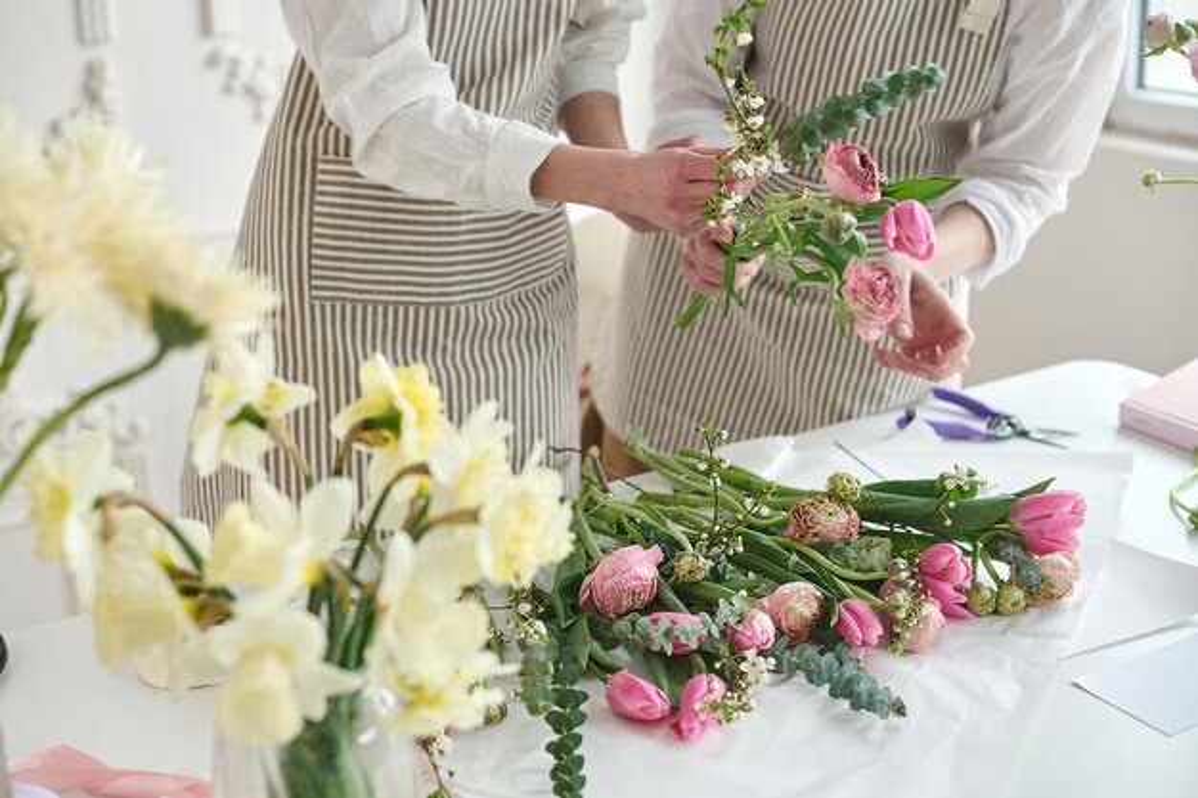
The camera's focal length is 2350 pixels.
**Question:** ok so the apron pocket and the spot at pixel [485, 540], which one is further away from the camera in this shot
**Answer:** The apron pocket.

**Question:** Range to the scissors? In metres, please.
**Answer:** 2.38 m.

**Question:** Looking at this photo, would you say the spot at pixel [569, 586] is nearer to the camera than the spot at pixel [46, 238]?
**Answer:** No.

